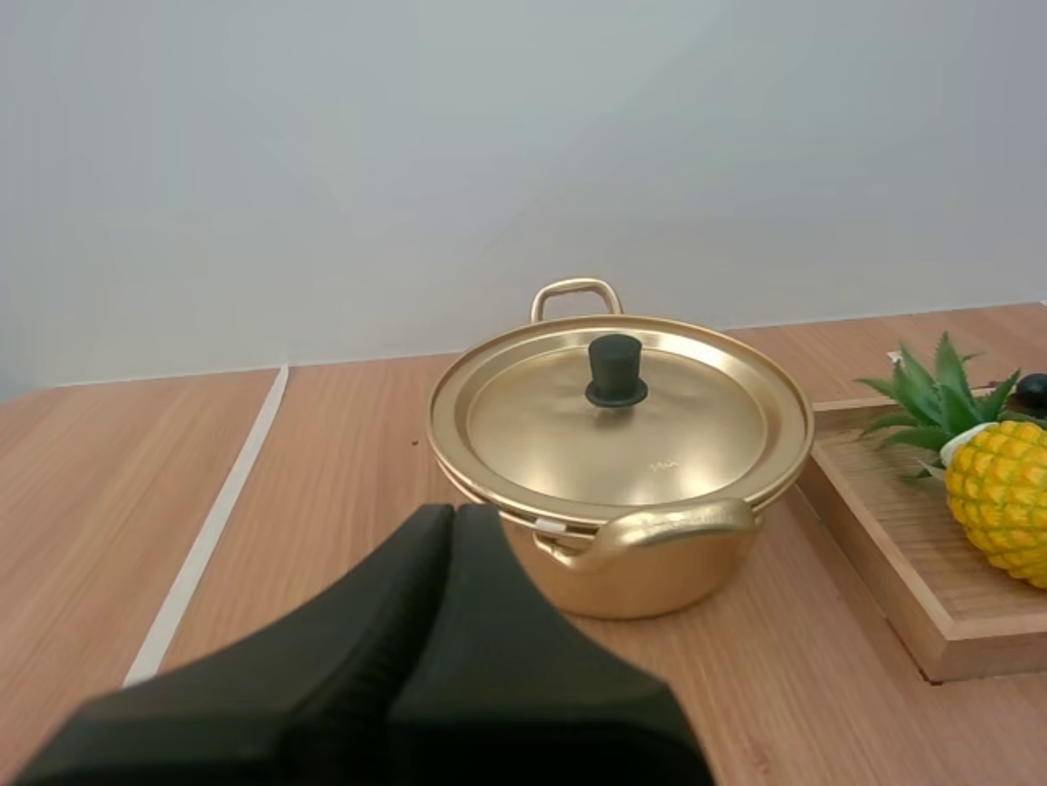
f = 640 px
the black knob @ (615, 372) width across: 2.1 centimetres.
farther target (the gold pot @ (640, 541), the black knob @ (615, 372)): The black knob.
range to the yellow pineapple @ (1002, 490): 25.6 centimetres.
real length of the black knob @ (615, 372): 3.3 centimetres.
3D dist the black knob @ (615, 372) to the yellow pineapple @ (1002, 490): 16.3 centimetres.
